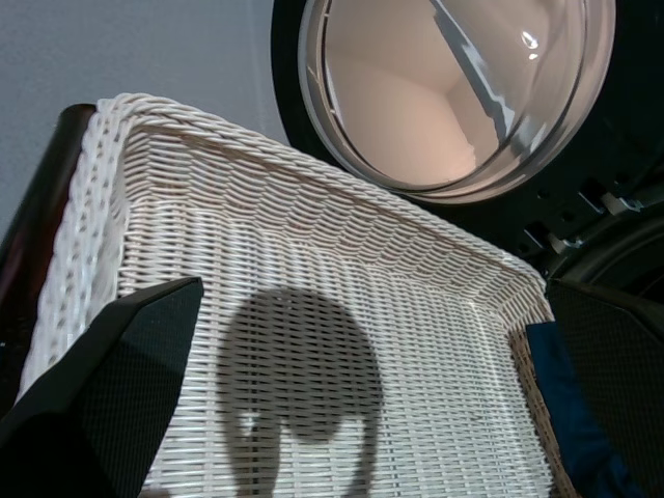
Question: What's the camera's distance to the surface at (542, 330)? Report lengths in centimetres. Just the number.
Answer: 42.0

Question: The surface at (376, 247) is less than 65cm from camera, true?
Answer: yes

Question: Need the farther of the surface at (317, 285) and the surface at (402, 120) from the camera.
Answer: surface at (402, 120)

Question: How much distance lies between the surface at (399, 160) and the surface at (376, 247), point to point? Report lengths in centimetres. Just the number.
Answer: 12.5

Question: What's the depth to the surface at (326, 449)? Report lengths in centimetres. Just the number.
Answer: 24.8

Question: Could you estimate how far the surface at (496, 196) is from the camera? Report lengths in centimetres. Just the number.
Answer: 42.7

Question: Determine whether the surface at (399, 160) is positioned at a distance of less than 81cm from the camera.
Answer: yes

